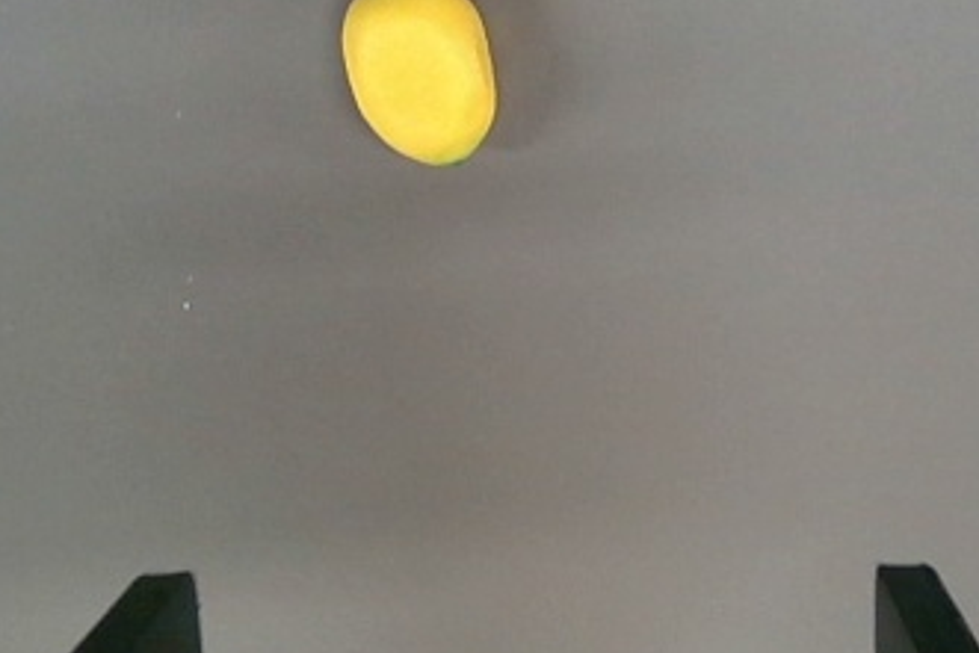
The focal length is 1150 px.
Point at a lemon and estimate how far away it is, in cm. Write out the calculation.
Pixel: (421, 66)
Opposite edges: (347, 74), (493, 50)
Apparent size = √((493 − 347)² + (74 − 50)²) = 148 px
Real size ≈ 6.2 cm
Distance = focal length × real size ÷ apparent size = 1150 × 6.2 ÷ 148 = 48.2 cm
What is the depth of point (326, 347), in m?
0.579
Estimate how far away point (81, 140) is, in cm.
55.1
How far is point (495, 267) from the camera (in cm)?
56.4
